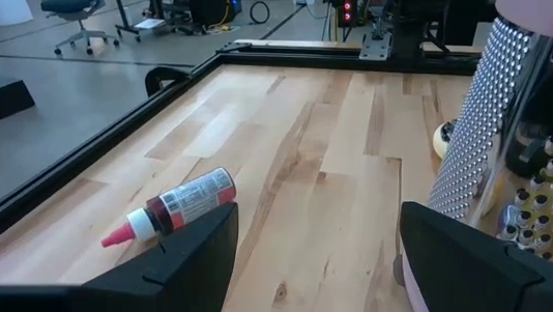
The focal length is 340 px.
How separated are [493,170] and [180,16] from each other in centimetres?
490.7

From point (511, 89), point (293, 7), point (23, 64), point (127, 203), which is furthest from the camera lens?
point (293, 7)

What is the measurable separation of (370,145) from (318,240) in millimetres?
166

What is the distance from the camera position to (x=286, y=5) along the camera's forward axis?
5.113 m

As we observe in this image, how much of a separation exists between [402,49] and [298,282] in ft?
1.573

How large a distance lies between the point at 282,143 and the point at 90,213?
0.732 feet

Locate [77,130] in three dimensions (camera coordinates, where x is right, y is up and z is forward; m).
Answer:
(-1.388, 0.181, 2.385)

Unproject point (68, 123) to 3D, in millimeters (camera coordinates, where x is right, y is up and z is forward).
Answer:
(-1499, 232, 2472)

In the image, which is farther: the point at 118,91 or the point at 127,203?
the point at 118,91

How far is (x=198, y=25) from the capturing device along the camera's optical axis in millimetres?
4392

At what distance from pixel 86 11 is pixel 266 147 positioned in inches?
161.37

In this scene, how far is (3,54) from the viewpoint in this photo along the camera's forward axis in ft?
13.465

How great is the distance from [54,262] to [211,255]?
28.1 cm

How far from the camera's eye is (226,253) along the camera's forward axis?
9.2 centimetres

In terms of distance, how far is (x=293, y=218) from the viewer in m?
0.315

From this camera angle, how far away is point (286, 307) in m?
0.240

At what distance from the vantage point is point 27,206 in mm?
349

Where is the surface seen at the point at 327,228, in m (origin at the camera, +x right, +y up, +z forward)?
(0.046, -0.065, 0.300)

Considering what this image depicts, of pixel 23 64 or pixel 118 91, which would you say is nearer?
pixel 118 91

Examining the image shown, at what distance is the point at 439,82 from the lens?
54.8 cm

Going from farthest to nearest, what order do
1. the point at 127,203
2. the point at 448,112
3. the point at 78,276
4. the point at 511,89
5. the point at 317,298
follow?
the point at 448,112, the point at 127,203, the point at 78,276, the point at 317,298, the point at 511,89

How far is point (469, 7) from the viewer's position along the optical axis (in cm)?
83.7

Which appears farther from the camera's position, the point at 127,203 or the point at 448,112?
the point at 448,112
